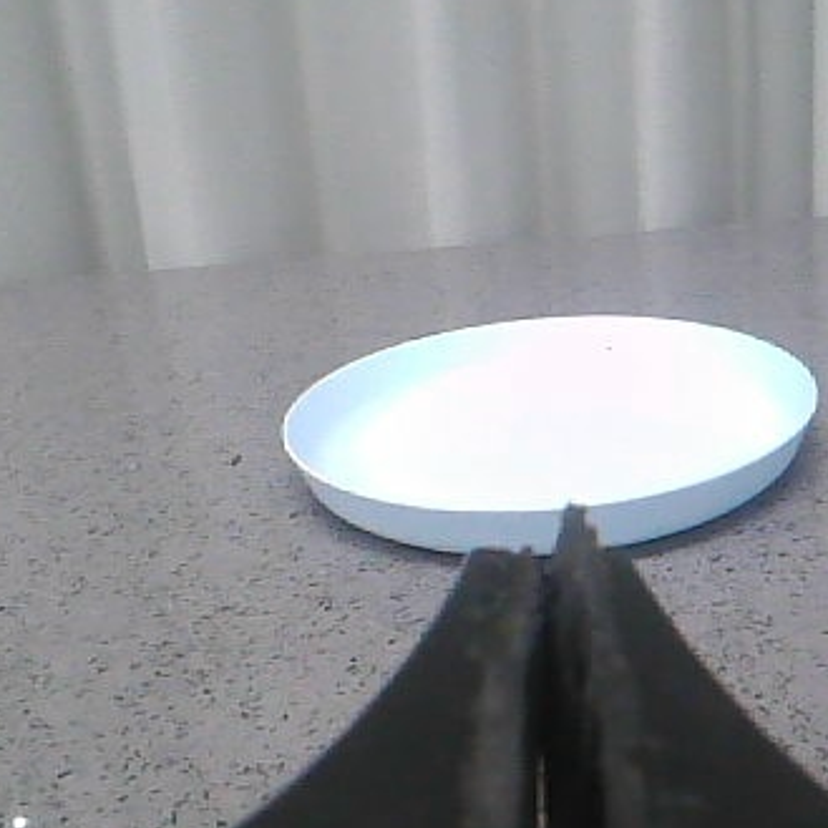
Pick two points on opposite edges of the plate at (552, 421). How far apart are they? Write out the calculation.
Actual size: about 17.6 cm
Edges: (292, 461), (815, 409)
Size in the image = sqrt((815 - 292)^2 + (461 - 409)^2) = 526 px
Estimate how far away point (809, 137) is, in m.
0.764
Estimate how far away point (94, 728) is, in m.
0.299
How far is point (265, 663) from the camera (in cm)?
32.2
